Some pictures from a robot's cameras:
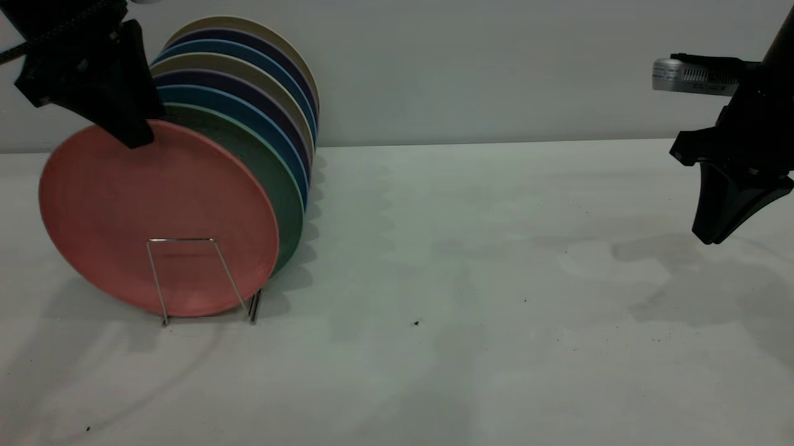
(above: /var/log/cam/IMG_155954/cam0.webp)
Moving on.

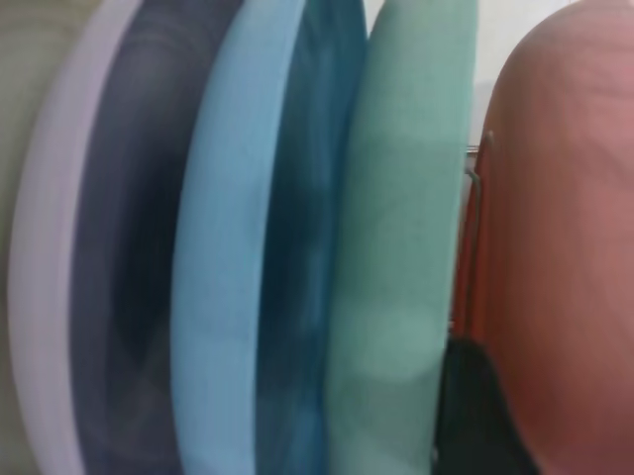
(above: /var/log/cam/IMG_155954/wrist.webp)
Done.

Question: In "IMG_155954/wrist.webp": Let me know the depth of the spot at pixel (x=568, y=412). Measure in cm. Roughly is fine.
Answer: 12 cm.

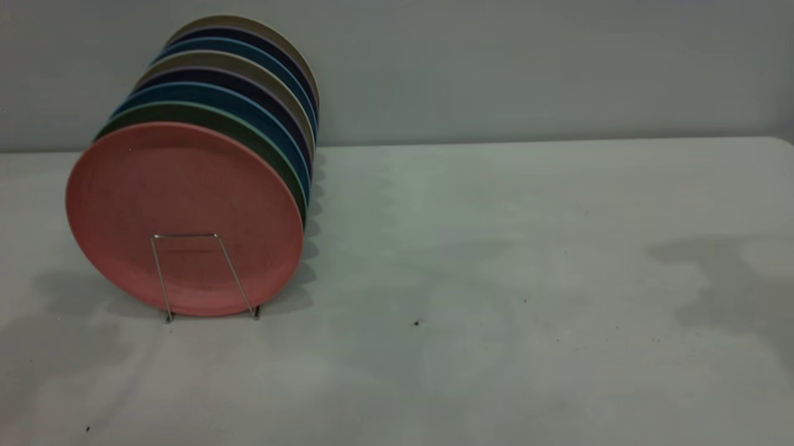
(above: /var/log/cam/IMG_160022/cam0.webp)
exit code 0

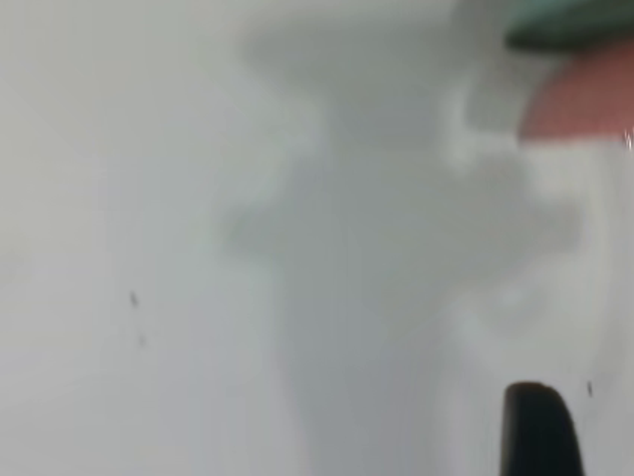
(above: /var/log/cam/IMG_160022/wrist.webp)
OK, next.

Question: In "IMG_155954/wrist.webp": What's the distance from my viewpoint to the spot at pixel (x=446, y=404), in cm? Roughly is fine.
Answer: 10 cm.

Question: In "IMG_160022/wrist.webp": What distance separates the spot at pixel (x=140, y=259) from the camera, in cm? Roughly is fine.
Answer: 44 cm.

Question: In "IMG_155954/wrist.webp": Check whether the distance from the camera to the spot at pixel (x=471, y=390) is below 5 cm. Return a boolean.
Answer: False

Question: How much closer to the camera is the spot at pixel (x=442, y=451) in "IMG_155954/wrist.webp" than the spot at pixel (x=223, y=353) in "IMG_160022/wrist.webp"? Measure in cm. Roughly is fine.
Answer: 35 cm.

